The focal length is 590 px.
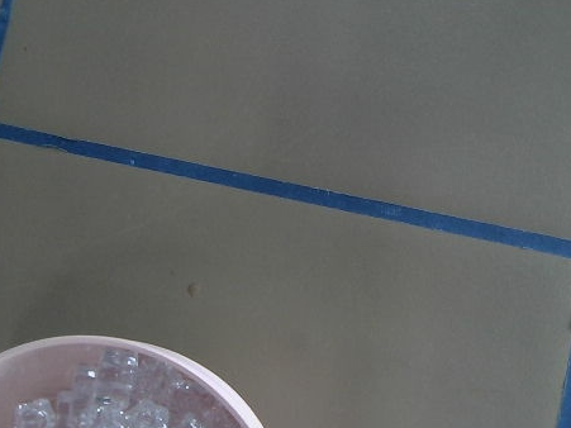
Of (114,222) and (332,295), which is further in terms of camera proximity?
(114,222)

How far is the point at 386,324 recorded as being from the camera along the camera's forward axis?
1.154 feet

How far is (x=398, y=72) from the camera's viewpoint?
361 millimetres

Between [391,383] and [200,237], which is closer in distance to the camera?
[391,383]

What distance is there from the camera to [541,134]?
0.34 m

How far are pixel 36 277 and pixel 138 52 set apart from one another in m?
0.16

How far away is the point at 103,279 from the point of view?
0.38 metres

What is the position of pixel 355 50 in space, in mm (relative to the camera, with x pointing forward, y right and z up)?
(367, 44, 104)

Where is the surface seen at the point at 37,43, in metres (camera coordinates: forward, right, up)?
(0.400, -0.167, 0.115)

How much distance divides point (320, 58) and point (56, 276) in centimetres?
22.0

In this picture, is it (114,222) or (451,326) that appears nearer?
(451,326)

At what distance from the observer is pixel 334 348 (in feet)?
1.17

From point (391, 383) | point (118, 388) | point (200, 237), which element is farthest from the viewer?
point (200, 237)

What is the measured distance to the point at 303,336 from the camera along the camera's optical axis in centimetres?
35.9

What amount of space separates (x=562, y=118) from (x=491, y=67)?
0.171 ft

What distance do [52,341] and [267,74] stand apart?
0.661ft

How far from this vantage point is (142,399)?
1.074ft

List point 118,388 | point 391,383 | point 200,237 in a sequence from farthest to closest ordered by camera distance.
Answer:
point 200,237, point 391,383, point 118,388

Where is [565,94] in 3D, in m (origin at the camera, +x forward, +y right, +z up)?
(0.345, 0.169, 0.072)

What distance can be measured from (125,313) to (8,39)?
0.664ft

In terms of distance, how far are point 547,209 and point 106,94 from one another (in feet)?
0.94

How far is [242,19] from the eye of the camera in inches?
14.93

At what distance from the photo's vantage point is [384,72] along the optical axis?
363 mm
